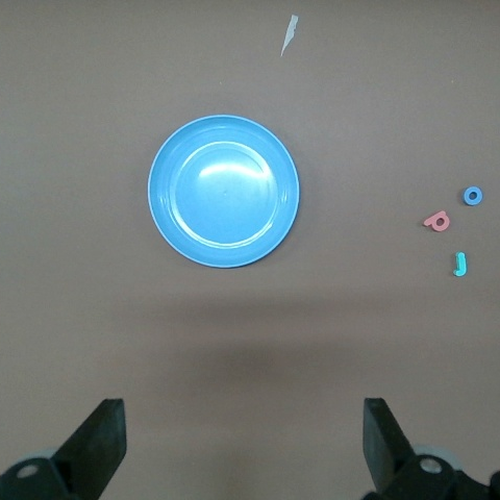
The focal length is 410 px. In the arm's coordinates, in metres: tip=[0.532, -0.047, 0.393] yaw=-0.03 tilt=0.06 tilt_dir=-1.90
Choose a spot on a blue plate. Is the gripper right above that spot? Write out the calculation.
Blue plate: at (222, 184)
Spot straight below the gripper: (268, 258)
Gap right in the image ≈ -0.061 m
Gap up in the image ≈ 0.101 m
Image right, in the arm's axes = (cos(yaw), sin(yaw)) = (cos(-0.03), sin(-0.03)) = (1.000, -0.030)
Image up, in the arm's axes = (-sin(yaw), cos(yaw)) = (0.030, 1.000)
Move = gap right · image right + gap up · image up = -0.061 · (1.000, -0.030) + 0.101 · (0.030, 1.000) = (-0.058, 0.103) m
Goal = tip + move = (0.532, -0.047) + (-0.058, 0.103) = (0.474, 0.056) m
Length of the move = √((-0.058)² + 0.103²) = 0.118 m
Lined up (within 0.02 m)? 0.118 ≥ 0.02, so no
